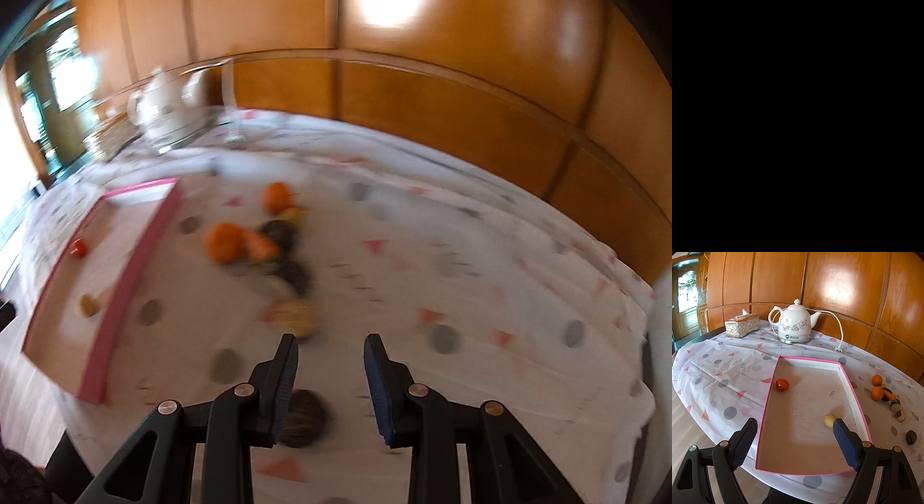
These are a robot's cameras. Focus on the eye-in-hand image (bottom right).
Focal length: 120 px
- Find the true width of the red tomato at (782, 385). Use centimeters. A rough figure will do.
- approx. 3 cm
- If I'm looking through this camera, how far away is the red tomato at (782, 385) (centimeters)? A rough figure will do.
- approx. 26 cm
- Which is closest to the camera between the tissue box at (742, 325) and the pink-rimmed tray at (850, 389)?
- the pink-rimmed tray
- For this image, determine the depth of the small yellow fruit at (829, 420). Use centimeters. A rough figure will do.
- approx. 20 cm
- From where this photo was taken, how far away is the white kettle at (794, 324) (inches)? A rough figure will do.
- approx. 17 in
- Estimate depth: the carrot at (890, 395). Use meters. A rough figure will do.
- approx. 0.27 m
